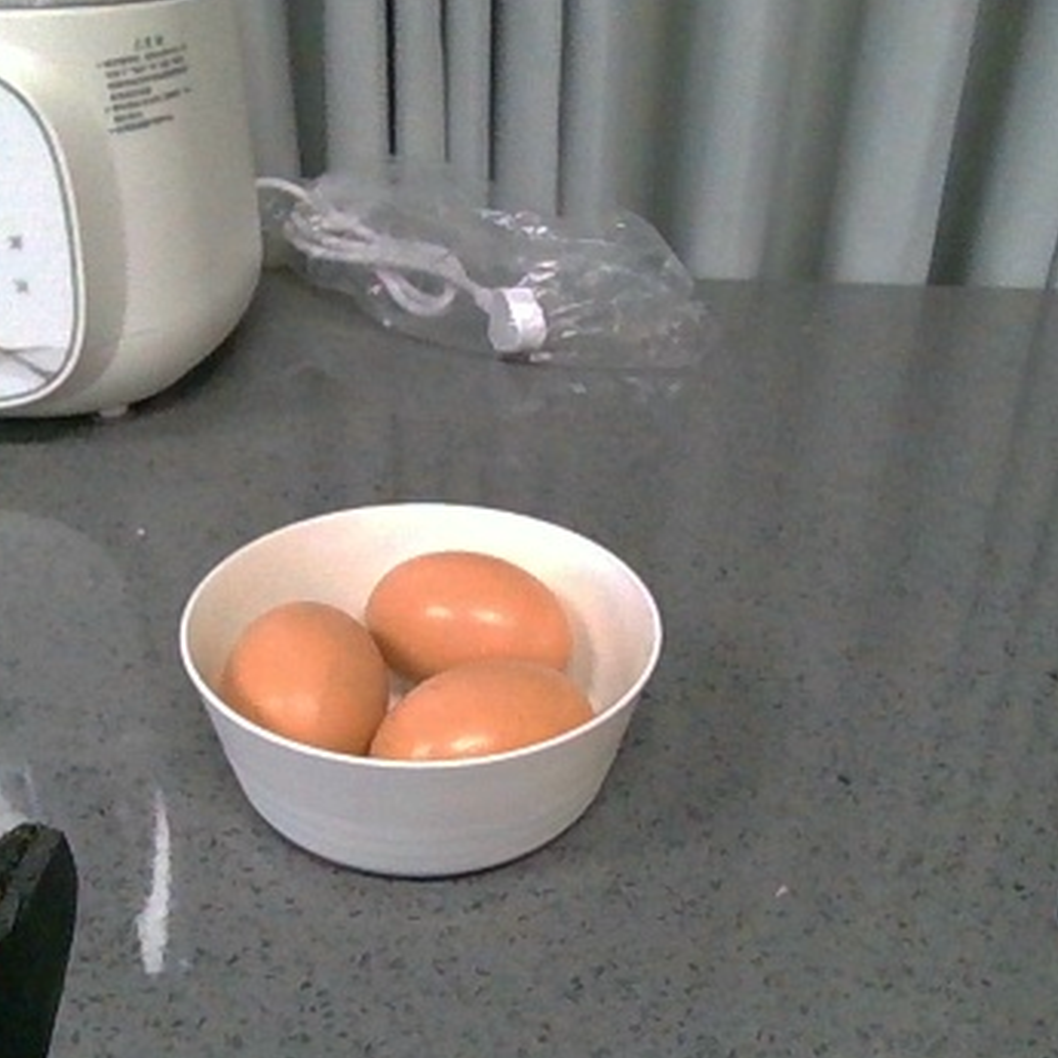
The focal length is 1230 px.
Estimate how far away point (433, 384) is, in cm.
56.4
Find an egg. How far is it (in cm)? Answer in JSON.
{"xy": [305, 676], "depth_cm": 29.4}
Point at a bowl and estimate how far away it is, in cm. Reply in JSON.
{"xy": [394, 817], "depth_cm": 26.9}
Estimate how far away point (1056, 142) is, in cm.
66.4
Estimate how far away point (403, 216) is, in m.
0.67
